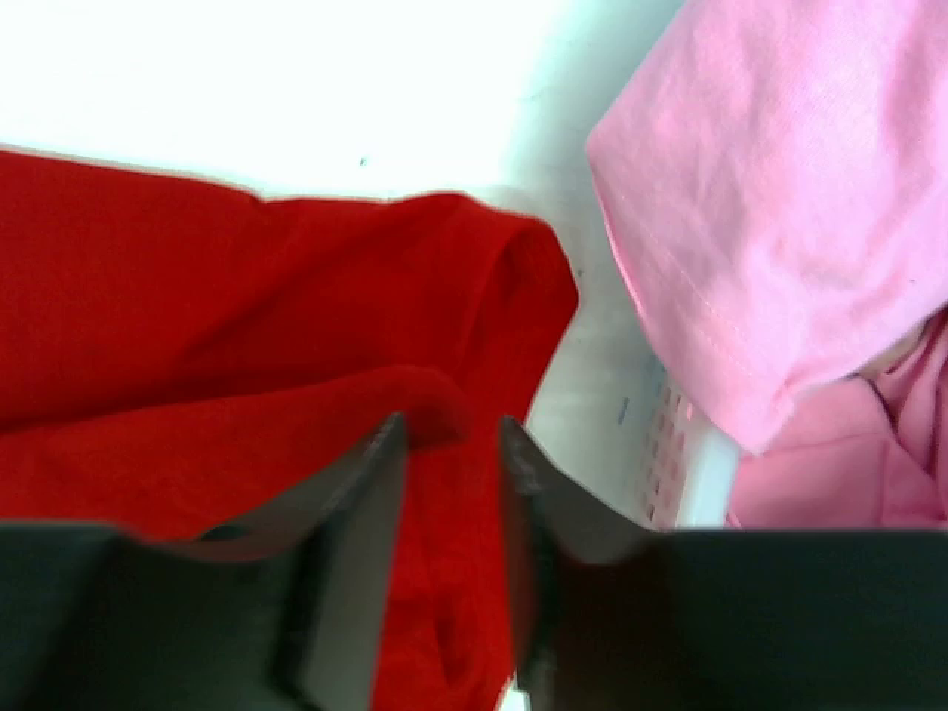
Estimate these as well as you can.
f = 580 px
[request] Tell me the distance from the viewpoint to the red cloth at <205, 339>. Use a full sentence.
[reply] The red cloth at <205, 339> is at a depth of 21.1 cm.
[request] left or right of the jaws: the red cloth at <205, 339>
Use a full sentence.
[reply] For alignment with the red cloth at <205, 339>, the direction of travel is left.
